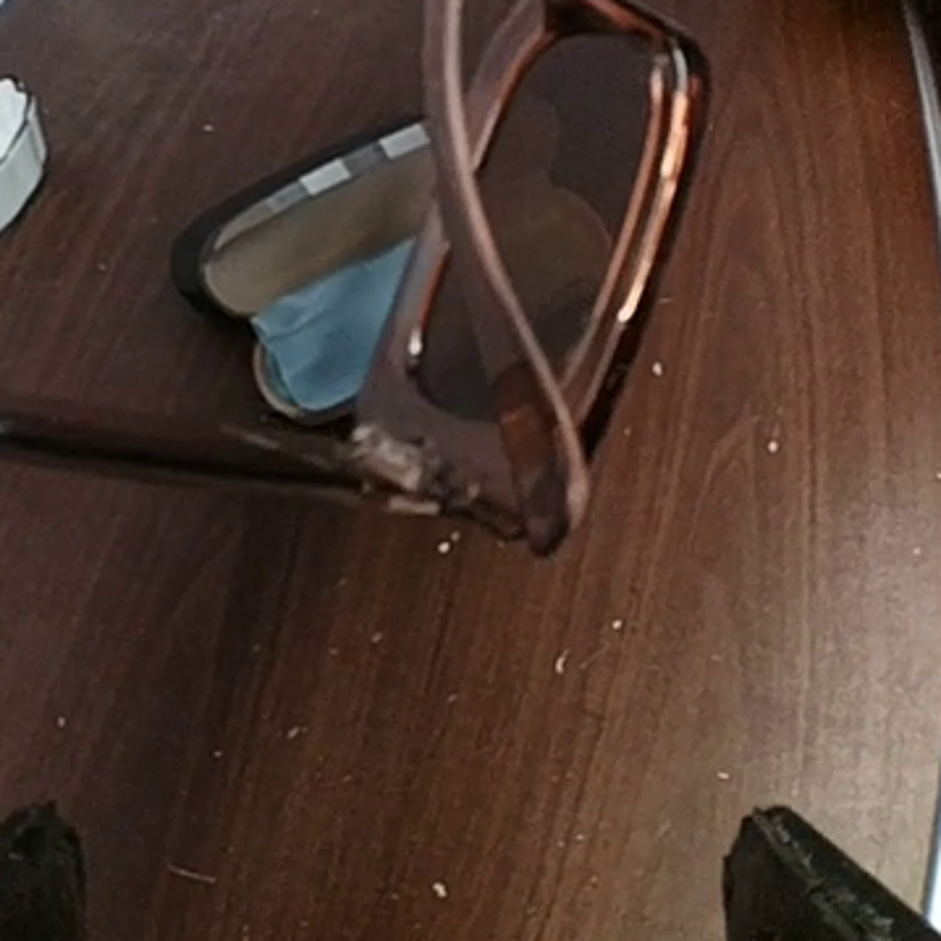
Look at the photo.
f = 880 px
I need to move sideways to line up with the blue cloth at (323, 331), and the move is 3 cm to the left.
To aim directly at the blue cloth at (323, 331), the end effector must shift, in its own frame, down.
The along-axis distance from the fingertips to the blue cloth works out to 27 cm.
